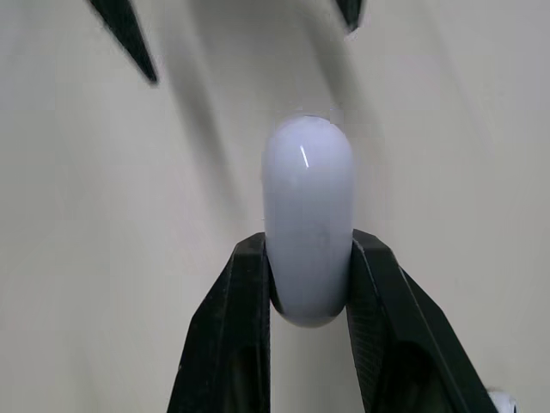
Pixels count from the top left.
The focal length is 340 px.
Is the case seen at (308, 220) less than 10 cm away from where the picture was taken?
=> Yes.
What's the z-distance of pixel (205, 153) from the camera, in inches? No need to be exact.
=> 7 in.
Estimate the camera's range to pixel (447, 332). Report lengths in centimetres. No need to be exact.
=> 6 cm.
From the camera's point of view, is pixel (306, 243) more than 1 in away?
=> Yes.
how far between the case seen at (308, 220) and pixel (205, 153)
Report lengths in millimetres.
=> 131 mm.
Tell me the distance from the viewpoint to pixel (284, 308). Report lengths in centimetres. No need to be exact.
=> 8 cm.
